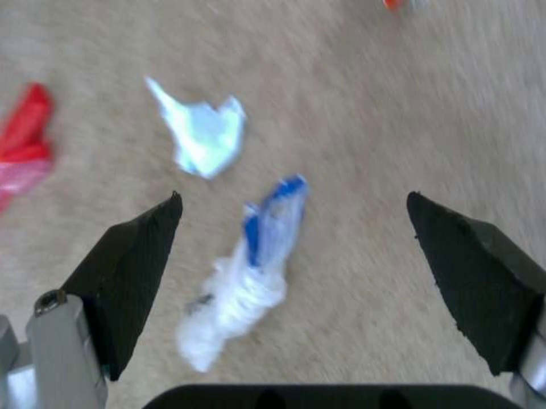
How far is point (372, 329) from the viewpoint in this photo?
266 mm

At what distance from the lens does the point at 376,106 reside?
0.899ft

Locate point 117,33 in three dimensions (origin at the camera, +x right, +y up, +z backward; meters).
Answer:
(-0.200, 0.163, -0.349)

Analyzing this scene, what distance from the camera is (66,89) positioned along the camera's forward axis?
1.194 feet

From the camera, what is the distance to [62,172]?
0.360 meters

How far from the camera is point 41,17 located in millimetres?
379

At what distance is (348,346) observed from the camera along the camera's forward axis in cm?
27.1

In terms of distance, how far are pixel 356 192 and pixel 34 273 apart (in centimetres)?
41.6

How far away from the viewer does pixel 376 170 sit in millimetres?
272

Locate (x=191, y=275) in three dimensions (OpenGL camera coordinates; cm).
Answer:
(-9.3, -6.1, -31.2)

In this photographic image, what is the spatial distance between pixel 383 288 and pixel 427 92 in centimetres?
14.8

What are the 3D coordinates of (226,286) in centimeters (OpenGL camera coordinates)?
(-5.2, -6.6, -29.8)

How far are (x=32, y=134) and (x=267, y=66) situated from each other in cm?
32.6

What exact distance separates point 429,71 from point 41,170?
47.7 centimetres

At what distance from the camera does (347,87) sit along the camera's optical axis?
0.921ft

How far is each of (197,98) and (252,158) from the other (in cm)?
8.7

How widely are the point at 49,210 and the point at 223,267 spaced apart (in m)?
0.253

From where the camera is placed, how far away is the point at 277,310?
0.288 m
